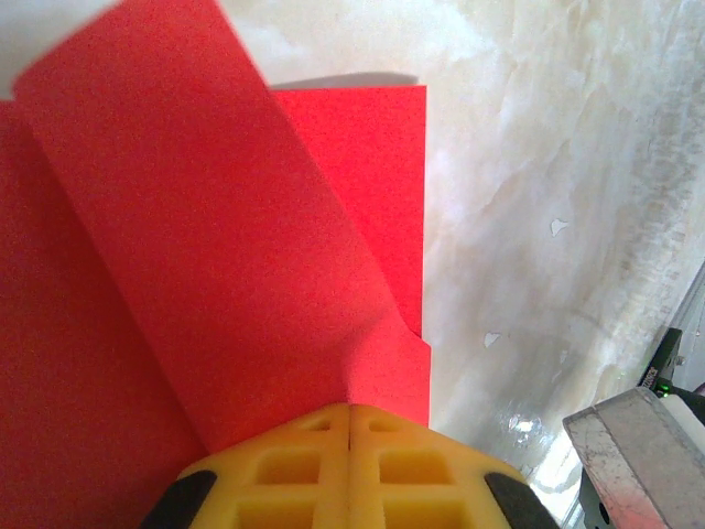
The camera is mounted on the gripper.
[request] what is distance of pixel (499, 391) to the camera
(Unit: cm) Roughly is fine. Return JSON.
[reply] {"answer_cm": 15}
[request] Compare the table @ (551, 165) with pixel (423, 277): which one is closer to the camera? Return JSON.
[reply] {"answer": "pixel (423, 277)"}
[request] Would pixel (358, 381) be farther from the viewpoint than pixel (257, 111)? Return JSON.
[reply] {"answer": true}
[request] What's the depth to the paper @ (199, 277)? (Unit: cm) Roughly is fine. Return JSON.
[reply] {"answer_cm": 6}
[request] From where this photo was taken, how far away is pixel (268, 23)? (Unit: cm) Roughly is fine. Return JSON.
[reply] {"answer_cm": 6}
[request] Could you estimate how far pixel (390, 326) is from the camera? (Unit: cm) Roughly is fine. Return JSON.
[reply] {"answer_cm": 9}
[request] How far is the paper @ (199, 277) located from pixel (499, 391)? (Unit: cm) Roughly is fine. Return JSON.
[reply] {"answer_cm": 13}
